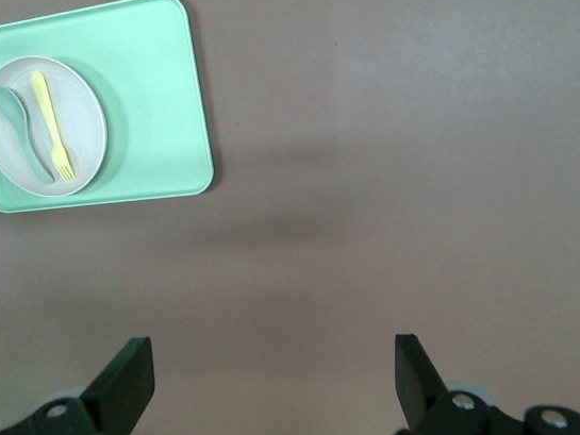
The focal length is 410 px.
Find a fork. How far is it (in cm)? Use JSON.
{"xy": [59, 155], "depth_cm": 59.0}
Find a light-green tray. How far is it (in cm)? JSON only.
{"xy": [130, 47], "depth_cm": 55.0}
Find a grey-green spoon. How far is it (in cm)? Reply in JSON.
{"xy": [6, 100], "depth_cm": 57.6}
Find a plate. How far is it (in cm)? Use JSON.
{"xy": [78, 110], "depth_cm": 58.1}
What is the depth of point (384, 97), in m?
0.512
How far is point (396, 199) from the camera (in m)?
0.537
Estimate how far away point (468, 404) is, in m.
0.101
